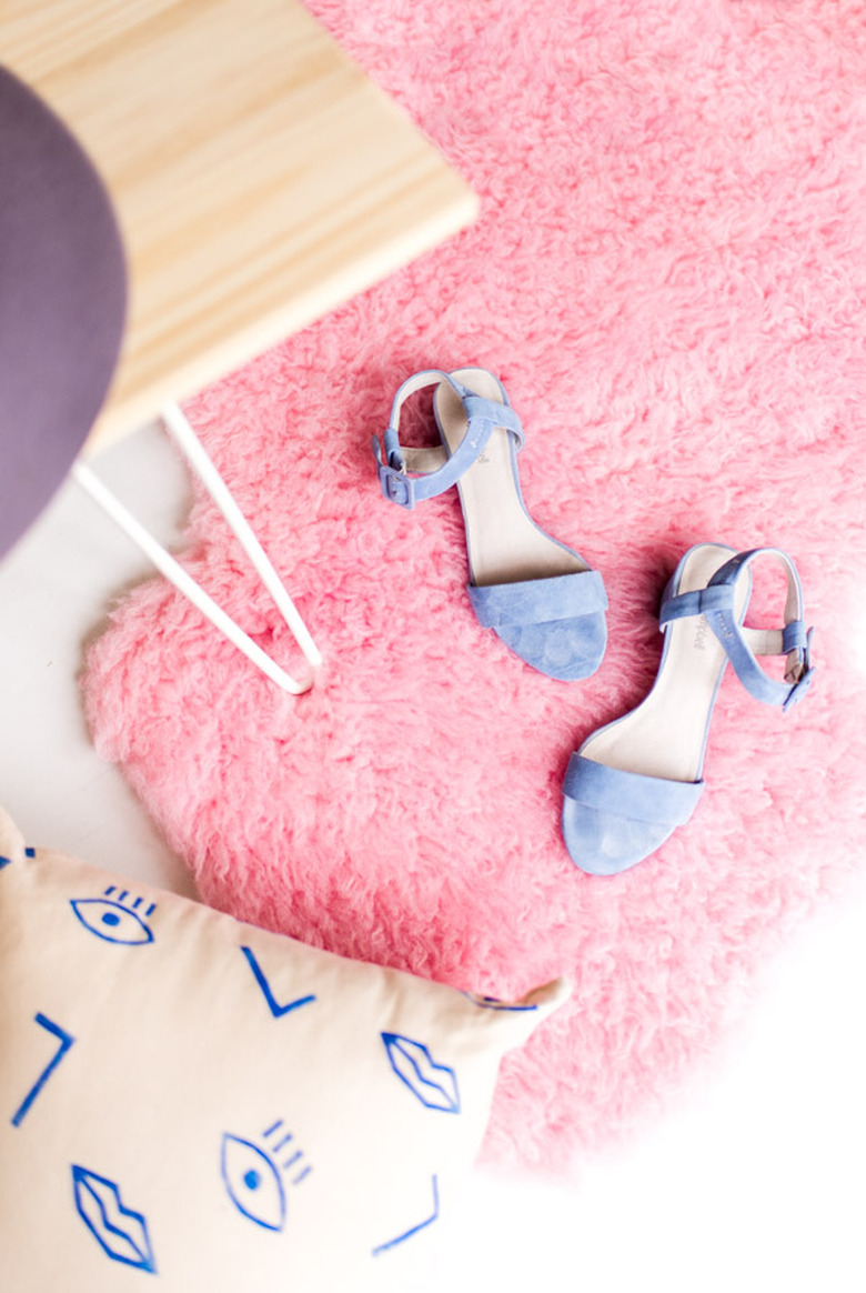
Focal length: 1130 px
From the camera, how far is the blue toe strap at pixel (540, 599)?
73.8 centimeters
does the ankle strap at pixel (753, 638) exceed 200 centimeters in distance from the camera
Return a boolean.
False
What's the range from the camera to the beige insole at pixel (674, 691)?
74.8 centimeters
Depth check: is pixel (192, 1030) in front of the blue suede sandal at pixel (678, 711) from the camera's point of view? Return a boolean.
True
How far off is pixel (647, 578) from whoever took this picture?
78.3 centimeters
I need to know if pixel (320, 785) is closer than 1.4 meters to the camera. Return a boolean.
True
